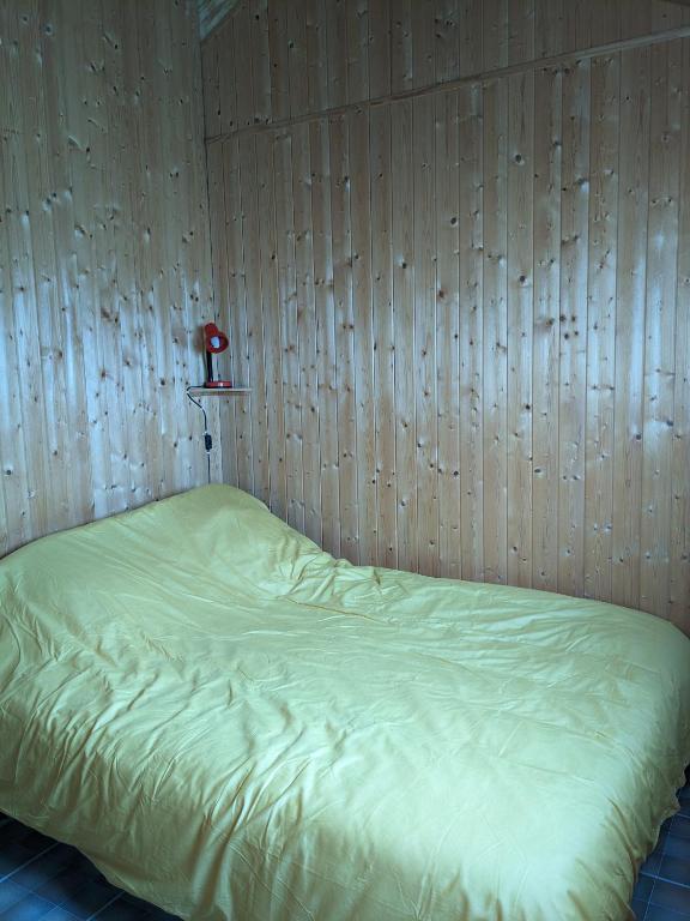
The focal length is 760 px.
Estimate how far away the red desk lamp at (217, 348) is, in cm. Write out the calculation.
Edge pixels: (214, 322), (217, 389)
Actual size ≈ 30.3 cm
Size in pixels = √((217 - 214)² + (389 - 322)²) = 67 px
Depth = focal length × actual size / size in pixels = 760 × 30.3 / 67 = 343.7 cm
